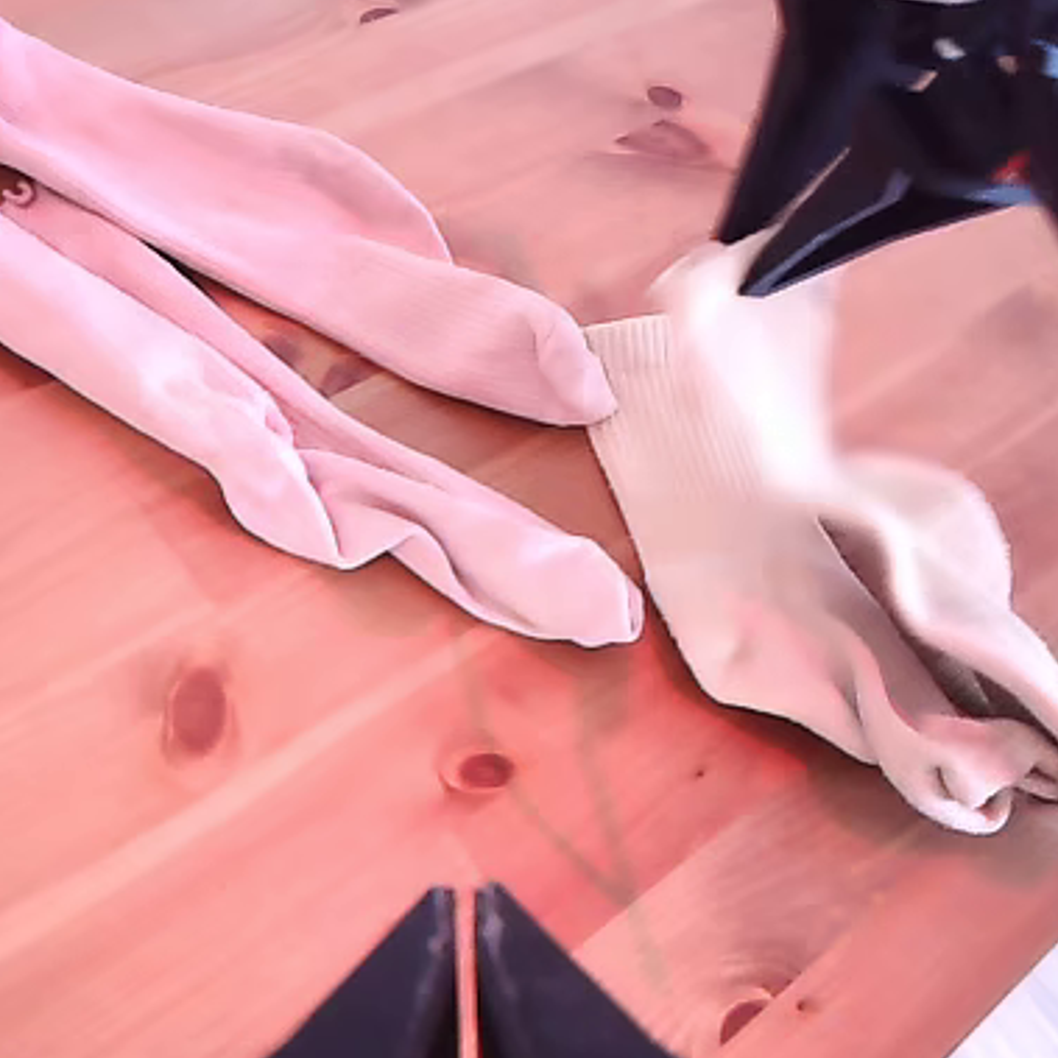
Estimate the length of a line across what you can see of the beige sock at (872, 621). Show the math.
Physical size: about 19.3 cm
Opposite edges: (639, 320), (1013, 804)
Apparent size = sqrt((1013 - 639)^2 + (804 - 320)^2) = 612 px
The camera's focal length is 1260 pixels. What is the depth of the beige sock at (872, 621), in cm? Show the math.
Depth = focal length * physical size / apparent size = 1260 * 19.3 / 612 = 39.7 cm
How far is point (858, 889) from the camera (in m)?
0.377
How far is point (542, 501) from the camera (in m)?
0.414
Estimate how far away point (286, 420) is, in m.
0.387
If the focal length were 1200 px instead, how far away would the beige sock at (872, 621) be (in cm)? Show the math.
Depth = focal length * physical size / apparent size = 1200 * 19.3 / 612 = 37.8 cm
